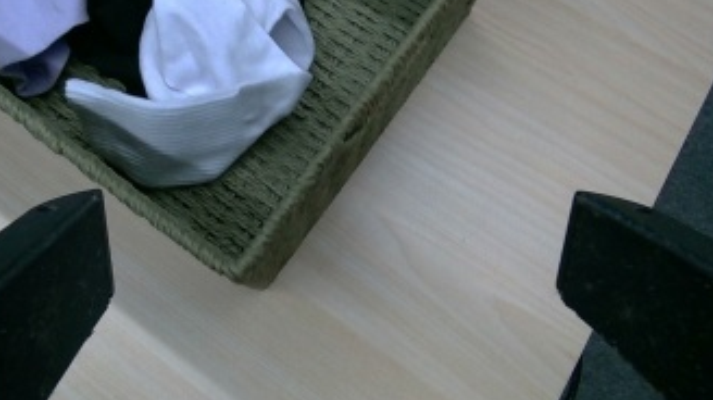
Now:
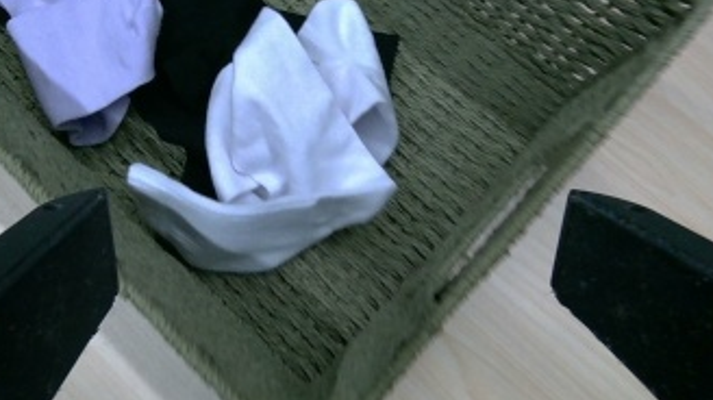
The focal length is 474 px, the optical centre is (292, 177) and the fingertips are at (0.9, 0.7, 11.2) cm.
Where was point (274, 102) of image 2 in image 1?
[192, 13]
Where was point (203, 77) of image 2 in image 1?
[134, 19]
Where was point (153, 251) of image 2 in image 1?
[104, 173]
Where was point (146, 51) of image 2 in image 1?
out of view
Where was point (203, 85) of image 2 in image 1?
[135, 27]
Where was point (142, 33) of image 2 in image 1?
out of view
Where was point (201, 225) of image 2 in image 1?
[137, 128]
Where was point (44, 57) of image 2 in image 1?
out of view
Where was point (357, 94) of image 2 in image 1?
[270, 7]
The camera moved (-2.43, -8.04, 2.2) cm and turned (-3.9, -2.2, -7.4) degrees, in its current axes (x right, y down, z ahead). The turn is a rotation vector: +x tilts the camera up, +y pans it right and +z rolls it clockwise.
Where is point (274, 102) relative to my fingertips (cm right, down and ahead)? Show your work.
Same point in image 1: (192, 13)
Lens distortion: small
Without the rotation = (192, 13) rotated by (3.9, 2.2, 7.4) degrees = (233, -33)
Parallax in y = -33 - 102 = -135 px
Pixels from centre = -33 - 177 = -210 px
Depth = (focal length * move down - pixels from centre * move ahead) / parallax = (474 * (-8.04) - (-210) * 2.2) / (-135) = (-3810.96 - (-462)) / (-135) = -3348.96 / (-135) = 24.8 cm
Right of the camera = (x - centre x) * depth / focal length = (274 - 292) * 24.8 / 474 = -0.9 cm
Down from the camera = (y - centre y) * depth / focal length = (102 - 177) * 24.8 / 474 = -3.9 cm
Offset = (right, down, depth) - fingertips = (-0.9, -3.9, 24.8) - (0.9, 0.7, 11.2) = (-1.8, -4.6, 13.6) cm
Is that point where the fingertips would close? no
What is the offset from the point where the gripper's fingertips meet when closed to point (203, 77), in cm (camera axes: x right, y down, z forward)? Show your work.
Same point in image 1: (134, 19)
Lens distortion: small
Without the rotation = (134, 19) rotated by (3.9, 2.2, 7.4) degrees = (174, -34)
Parallax in y = -34 - 77 = -111 px
Pixels from centre = -34 - 177 = -211 px
Depth = (focal length * move down - pixels from centre * move ahead) / parallax = (474 * (-8.04) - (-211) * 2.2) / (-111) = (-3810.96 - (-464.2)) / (-111) = -3346.76 / (-111) = 30.2 cm
Right of the camera = (x - centre x) * depth / focal length = (203 - 292) * 30.2 / 474 = -5.7 cm
Down from the camera = (y - centre y) * depth / focal length = (77 - 177) * 30.2 / 474 = -6.4 cm
Offset = (right, down, depth) - fingertips = (-5.7, -6.4, 30.2) - (0.9, 0.7, 11.2) = (-6.6, -7.1, 19.0) cm
Is that point where the fingertips would close? no
